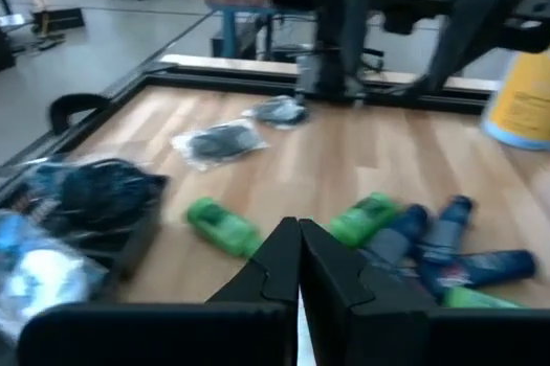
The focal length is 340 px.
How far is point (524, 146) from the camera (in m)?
0.530
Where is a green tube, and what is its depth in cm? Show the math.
Pixel: (228, 231)
Edges: (213, 244), (232, 214)
Size in the image = √((232 − 213)² + (244 − 214)²) = 36 px
Actual size ≈ 3.7 cm
Distance = focal length × actual size / size in the image = 340 × 3.7 / 36 = 34.9 cm
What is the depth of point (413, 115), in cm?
63.0
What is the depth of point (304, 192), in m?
0.443
